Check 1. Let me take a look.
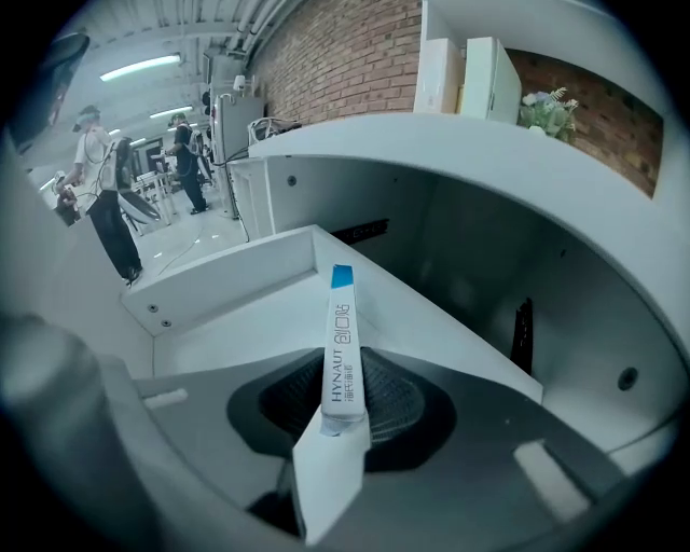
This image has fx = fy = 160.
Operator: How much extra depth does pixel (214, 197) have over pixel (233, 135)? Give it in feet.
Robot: 5.0 feet.
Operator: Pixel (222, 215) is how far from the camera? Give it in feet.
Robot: 6.7 feet.
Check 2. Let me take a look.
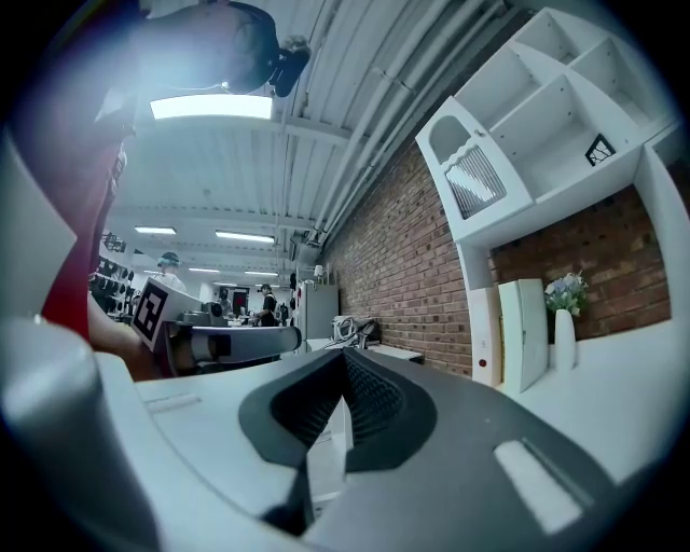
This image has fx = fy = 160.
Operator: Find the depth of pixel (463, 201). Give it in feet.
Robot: 1.7 feet.
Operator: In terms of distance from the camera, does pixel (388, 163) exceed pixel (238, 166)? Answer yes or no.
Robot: No.
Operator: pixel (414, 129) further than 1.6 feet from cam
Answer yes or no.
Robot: Yes.
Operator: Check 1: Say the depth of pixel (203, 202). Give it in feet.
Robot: 7.6 feet.
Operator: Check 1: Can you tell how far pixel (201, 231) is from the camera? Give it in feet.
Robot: 5.4 feet.
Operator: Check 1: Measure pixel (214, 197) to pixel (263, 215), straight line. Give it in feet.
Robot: 11.5 feet.
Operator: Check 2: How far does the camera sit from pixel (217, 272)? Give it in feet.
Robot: 13.8 feet.
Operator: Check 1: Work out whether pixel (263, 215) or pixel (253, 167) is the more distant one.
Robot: Pixel (263, 215).
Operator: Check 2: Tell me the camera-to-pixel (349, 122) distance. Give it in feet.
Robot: 4.6 feet.
